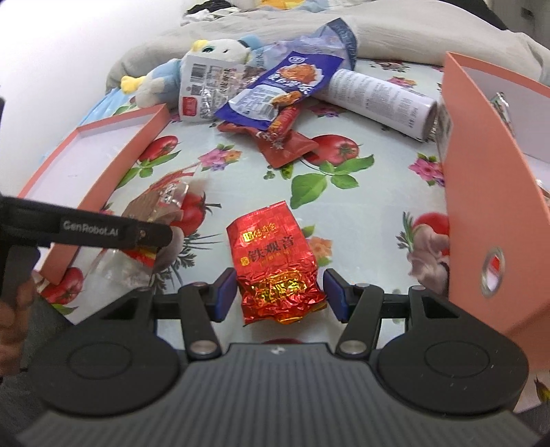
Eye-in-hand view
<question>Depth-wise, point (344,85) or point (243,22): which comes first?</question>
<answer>Point (344,85)</answer>
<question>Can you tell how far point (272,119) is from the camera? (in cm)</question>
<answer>30.5 centimeters</answer>
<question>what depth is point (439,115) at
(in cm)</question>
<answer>25.7 centimeters</answer>
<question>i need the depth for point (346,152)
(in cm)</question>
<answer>28.2 centimeters</answer>
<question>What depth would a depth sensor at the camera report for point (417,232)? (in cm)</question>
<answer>19.6 centimeters</answer>
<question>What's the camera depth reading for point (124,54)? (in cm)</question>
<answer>65.4 centimeters</answer>
